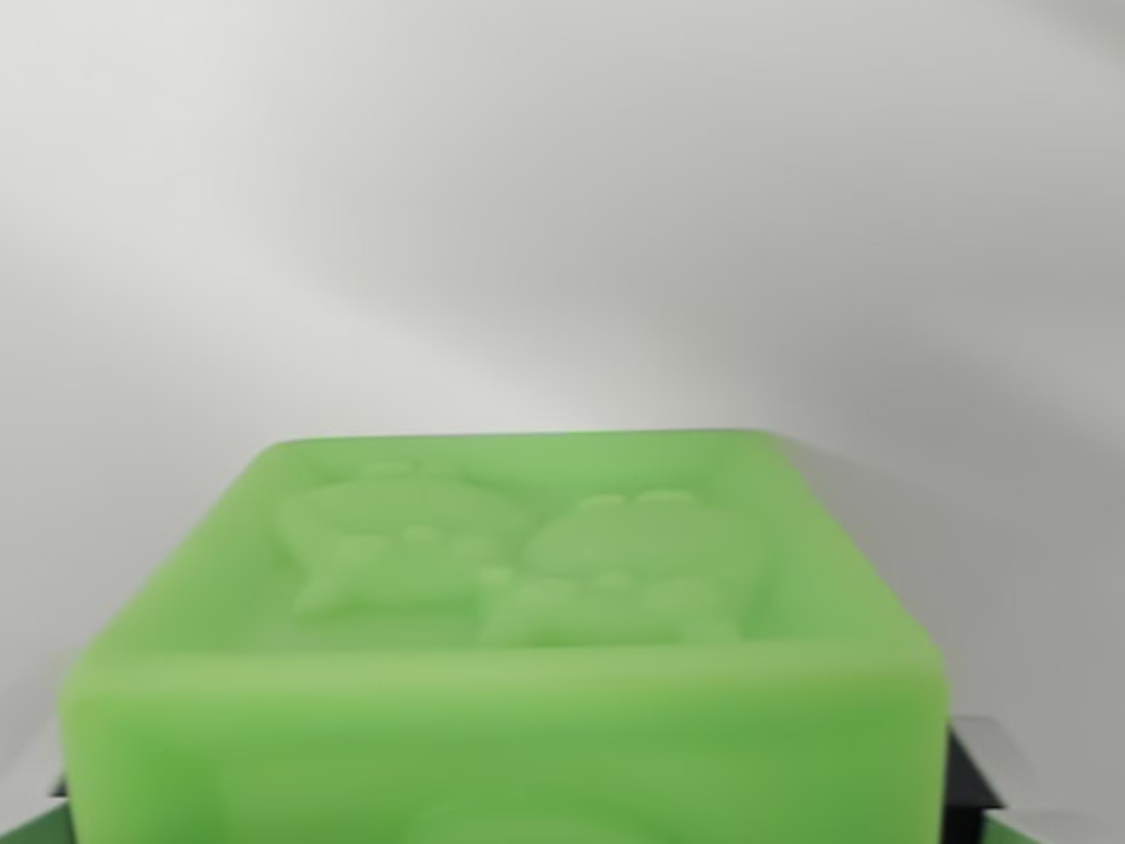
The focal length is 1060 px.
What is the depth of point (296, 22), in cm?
9.8
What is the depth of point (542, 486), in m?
0.10
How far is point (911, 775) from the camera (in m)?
0.07
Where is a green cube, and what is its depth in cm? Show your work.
Location: (548, 698)
Edges: (64, 697), (945, 697)
Span in pixels = 945 - 64 = 881 px
True span ~ 5.7 cm
Distance = focal length * true span / span in pixels = 1060 * 5.7 / 881 = 6.9 cm
